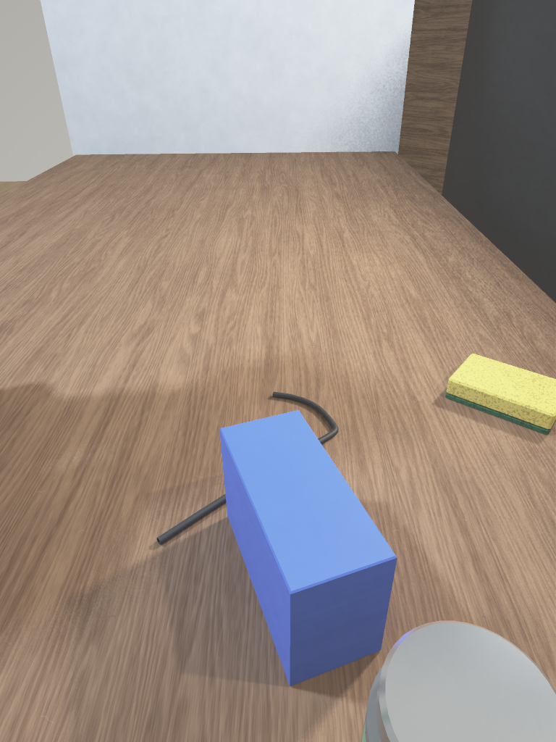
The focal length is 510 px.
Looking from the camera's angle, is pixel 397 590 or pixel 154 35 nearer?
pixel 397 590

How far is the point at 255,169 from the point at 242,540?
4.757 ft

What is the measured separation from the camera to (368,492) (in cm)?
44.3

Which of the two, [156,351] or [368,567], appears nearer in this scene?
[368,567]

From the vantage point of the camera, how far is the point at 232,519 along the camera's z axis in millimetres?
398

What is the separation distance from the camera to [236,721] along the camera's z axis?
0.965 ft

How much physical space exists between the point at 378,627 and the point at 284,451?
123 millimetres

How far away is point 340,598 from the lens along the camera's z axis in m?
0.28

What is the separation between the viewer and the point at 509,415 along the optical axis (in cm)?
52.2

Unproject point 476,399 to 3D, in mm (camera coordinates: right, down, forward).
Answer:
(209, 30, 535)

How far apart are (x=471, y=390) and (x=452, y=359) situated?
99 millimetres

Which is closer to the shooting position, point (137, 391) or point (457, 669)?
point (457, 669)

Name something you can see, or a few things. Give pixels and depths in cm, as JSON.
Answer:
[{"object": "sponge", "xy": [505, 392], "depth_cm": 52.3}]

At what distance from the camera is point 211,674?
0.32 meters

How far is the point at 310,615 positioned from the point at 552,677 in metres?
0.16

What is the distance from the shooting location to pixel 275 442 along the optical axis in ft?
1.17

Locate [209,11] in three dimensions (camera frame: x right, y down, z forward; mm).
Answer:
(-218, -1144, 1626)

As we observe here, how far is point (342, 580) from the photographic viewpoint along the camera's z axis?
269 millimetres
